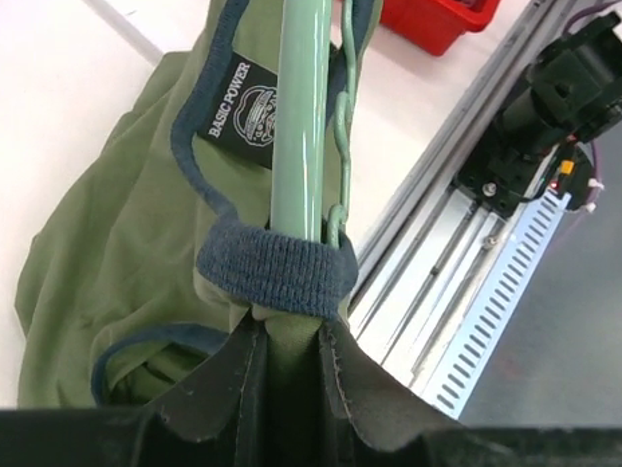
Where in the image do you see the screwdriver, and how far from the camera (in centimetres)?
I don't see the screwdriver anywhere in the frame.
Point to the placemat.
I don't see the placemat anywhere in the frame.
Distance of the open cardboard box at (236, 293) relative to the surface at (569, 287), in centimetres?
The camera can't see the open cardboard box from here.
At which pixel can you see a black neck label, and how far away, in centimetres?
(243, 114), 21.6 cm
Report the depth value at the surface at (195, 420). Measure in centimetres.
Relative to the camera, the surface at (195, 420) sits at a depth of 7.0 cm.
